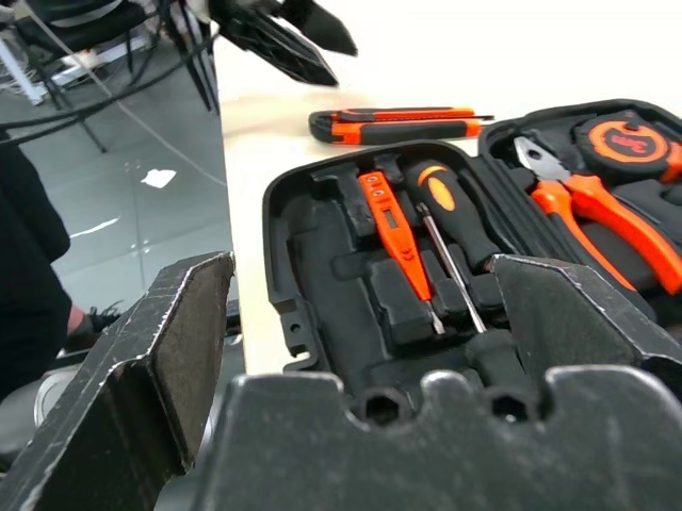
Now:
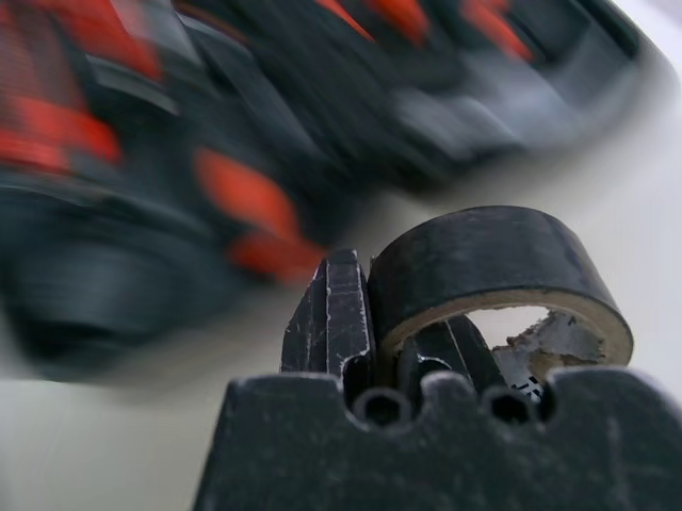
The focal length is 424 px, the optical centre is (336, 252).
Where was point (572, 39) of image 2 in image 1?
out of view
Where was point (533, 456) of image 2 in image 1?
on the gripper
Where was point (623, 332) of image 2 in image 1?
out of view
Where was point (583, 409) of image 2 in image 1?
on the gripper
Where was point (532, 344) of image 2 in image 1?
out of view
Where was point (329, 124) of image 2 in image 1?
hidden
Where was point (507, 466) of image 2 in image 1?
on the gripper
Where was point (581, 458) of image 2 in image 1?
on the gripper
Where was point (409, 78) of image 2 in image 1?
out of view
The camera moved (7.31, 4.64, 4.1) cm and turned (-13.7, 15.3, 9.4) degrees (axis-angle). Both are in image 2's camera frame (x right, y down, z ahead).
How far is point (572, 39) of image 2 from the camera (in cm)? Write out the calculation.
Match in image 1: out of view, so can't triangulate
Depth ≈ 20.0 cm
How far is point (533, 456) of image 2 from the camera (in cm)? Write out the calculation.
Match in image 1: it moves with the camera, so can't triangulate
Depth ≈ 5.0 cm
